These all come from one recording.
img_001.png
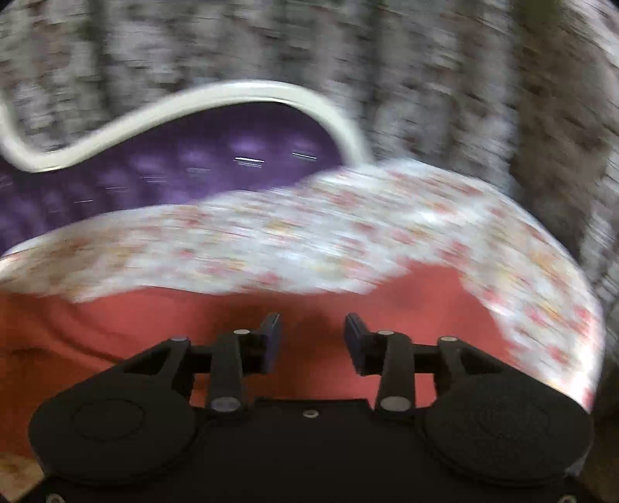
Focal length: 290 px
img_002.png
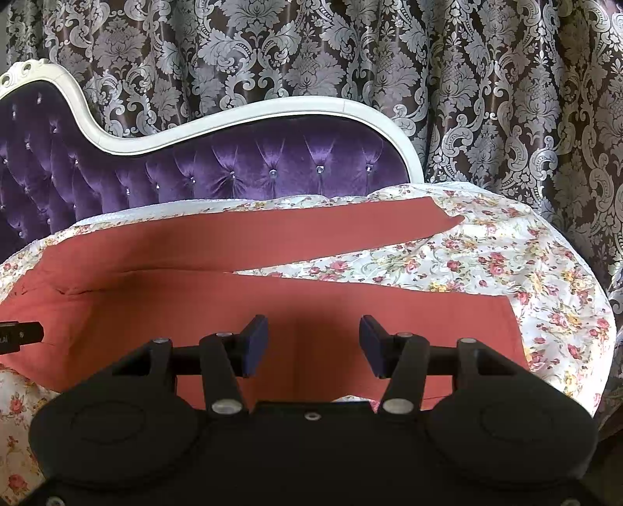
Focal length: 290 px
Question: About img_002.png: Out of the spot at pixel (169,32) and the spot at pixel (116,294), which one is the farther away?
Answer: The spot at pixel (169,32)

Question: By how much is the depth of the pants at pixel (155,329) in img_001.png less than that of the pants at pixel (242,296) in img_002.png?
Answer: 3.0 inches

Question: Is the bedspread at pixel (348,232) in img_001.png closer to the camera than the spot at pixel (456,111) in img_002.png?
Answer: Yep

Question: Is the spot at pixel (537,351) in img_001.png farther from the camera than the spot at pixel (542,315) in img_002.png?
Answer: Nope

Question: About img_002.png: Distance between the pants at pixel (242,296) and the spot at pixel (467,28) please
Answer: 25.8 inches

